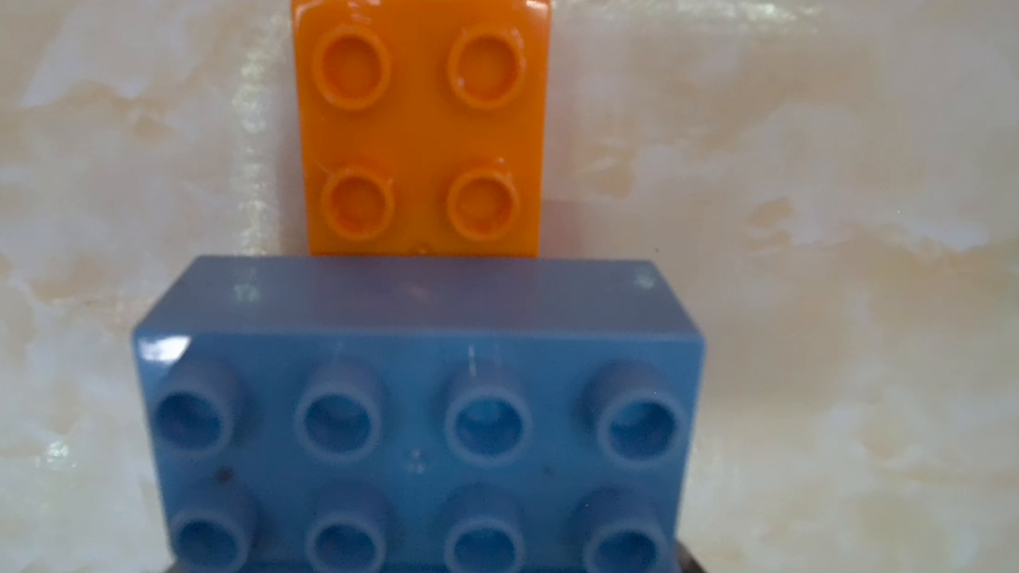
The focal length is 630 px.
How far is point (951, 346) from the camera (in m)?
0.11
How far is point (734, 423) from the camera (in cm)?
11.7
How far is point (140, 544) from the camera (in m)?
0.13
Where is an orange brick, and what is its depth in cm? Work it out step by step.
Position in the image: (424, 120)
Opposite edges: (300, 124), (544, 124)
Apparent span = 544 − 300 = 244 px
Physical span ≈ 3.3 cm
Depth = focal length × physical span ÷ apparent span = 630 × 3.3 ÷ 244 = 8.5 cm
